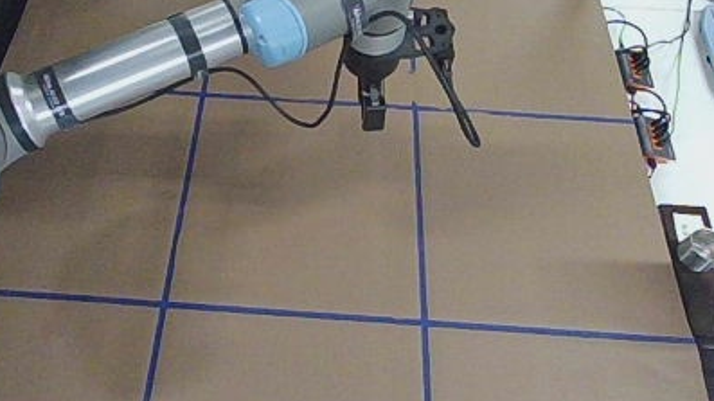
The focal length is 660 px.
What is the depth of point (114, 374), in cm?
96.1
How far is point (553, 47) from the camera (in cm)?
132.1
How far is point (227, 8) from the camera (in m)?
0.793
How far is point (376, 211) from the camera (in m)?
1.114
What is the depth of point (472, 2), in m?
1.394
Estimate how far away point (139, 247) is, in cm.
107.5
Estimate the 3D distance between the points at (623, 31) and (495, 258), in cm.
72.3
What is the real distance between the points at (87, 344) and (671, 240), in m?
0.949
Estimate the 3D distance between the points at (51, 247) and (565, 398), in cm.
81.1
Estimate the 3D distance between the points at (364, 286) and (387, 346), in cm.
9.6
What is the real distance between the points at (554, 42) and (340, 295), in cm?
69.0
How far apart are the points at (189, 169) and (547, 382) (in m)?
0.651
